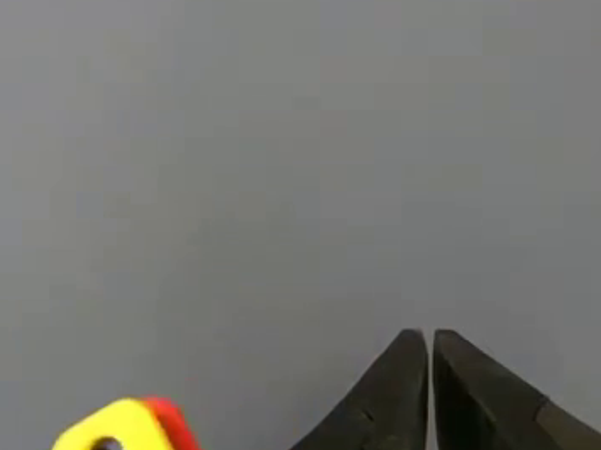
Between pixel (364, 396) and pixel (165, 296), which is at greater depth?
pixel (165, 296)
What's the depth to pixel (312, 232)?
18.5 centimeters
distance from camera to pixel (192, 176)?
18.9 centimeters
